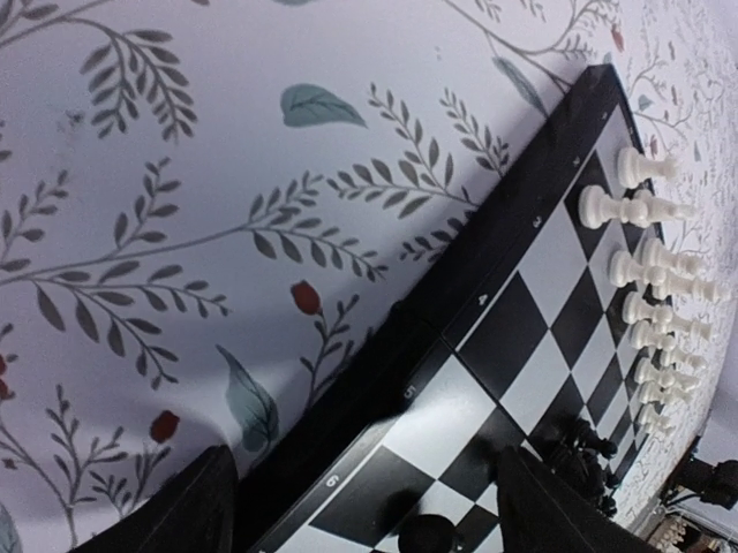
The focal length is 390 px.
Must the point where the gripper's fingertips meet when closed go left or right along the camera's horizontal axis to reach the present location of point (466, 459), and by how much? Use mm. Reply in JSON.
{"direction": "right", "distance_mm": 33}

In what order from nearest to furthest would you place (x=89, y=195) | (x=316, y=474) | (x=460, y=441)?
(x=89, y=195)
(x=316, y=474)
(x=460, y=441)

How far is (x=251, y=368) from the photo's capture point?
0.096 m

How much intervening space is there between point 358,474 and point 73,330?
0.264ft

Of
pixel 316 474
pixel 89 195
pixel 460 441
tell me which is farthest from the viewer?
pixel 460 441

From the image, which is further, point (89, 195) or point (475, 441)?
point (475, 441)

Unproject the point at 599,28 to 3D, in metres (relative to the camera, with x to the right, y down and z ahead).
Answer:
(0.119, -0.124, 0.150)

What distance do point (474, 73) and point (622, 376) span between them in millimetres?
168

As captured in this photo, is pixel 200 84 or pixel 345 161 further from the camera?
pixel 345 161

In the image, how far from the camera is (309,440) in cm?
9.9

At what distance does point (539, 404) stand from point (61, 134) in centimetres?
16.8

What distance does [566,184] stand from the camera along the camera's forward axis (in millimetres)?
118

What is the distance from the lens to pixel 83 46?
62 millimetres

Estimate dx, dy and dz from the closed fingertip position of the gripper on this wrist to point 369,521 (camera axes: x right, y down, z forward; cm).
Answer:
(0.1, 2.3, 0.8)

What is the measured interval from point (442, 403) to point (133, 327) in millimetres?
84

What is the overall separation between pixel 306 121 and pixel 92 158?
0.052m

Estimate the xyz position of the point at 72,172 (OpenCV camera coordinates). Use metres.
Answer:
(-0.064, -0.021, 0.067)

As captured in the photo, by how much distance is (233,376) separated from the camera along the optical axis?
94 millimetres

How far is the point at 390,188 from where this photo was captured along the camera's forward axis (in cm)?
10.7

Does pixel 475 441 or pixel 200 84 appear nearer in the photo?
pixel 200 84

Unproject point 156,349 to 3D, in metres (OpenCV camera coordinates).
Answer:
(-0.050, 0.019, 0.083)

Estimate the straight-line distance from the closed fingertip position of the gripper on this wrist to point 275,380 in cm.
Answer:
3.4

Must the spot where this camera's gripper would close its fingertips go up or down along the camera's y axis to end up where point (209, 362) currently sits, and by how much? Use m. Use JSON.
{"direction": "up", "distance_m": 0.029}

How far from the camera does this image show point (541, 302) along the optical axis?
121 mm

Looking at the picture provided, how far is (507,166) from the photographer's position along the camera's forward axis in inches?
5.06

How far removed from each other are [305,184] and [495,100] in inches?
2.93

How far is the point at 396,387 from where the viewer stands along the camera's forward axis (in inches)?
3.85
